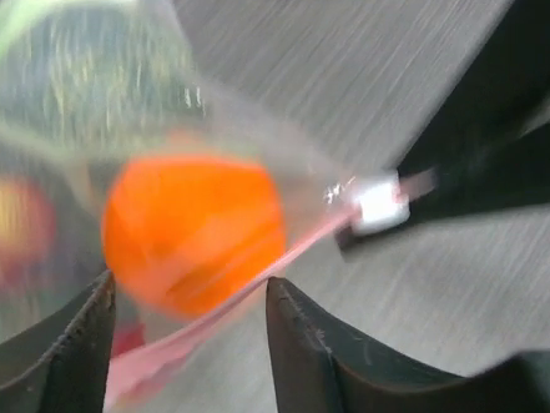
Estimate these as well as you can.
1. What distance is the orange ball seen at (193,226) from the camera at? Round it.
~17 cm
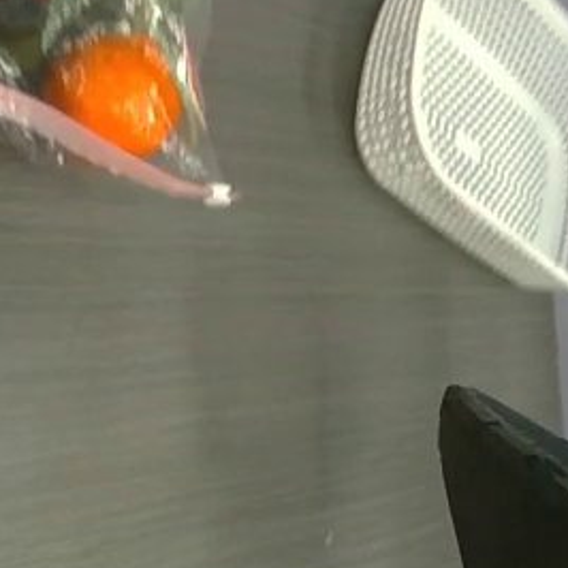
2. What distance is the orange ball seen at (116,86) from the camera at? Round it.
~44 cm
